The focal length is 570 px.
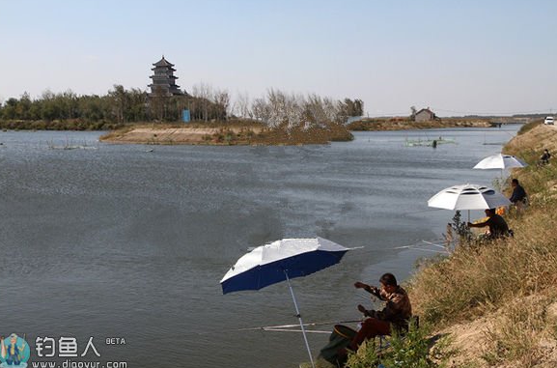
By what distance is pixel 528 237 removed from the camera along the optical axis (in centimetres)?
973

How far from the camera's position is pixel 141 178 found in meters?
41.4

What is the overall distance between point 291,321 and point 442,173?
3437 cm

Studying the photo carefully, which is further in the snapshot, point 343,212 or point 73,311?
point 343,212

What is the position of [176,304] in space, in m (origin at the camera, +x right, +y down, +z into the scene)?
(-2.34, 2.75, 13.12)

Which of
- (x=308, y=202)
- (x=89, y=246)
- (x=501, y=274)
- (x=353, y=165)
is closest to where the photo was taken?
(x=501, y=274)

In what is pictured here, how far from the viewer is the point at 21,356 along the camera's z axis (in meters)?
10.6

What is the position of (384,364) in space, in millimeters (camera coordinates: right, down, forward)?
(1233, 2096, 6661)

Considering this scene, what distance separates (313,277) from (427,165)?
39.5m

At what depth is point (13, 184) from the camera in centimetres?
3529

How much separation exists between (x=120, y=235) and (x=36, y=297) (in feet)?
23.8

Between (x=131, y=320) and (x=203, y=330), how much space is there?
5.73 ft

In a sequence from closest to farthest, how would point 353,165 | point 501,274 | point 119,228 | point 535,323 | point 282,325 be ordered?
point 535,323, point 501,274, point 282,325, point 119,228, point 353,165

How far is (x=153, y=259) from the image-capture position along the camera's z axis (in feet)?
56.6

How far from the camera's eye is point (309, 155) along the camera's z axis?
223ft

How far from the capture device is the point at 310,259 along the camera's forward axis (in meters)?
8.58

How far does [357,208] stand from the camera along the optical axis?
88.5 ft

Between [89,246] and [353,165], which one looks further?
[353,165]

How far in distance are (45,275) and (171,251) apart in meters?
4.00

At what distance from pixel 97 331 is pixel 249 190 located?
22937 millimetres

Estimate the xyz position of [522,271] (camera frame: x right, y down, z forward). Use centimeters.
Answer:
(352, 127, 827)

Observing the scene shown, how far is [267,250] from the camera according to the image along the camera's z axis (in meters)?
8.55

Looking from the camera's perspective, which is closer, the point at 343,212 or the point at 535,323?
the point at 535,323
